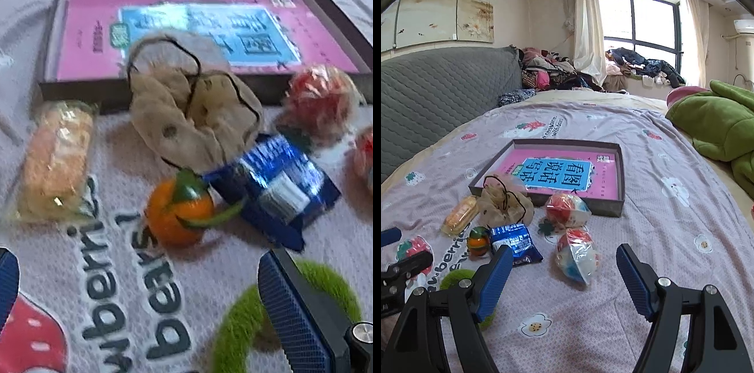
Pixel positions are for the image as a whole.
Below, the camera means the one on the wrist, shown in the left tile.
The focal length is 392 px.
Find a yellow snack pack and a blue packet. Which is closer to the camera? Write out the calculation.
Yellow snack pack: pixel (57, 163), depth ≈ 23.6 cm
Blue packet: pixel (276, 188), depth ≈ 20.1 cm
Compare the depths: 20.1 < 23.6
Answer: blue packet
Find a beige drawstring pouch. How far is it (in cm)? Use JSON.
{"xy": [193, 116], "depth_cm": 26.1}
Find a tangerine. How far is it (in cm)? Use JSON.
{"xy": [180, 214], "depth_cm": 20.4}
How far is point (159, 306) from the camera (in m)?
0.19
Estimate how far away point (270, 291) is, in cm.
10.5
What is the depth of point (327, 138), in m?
0.27
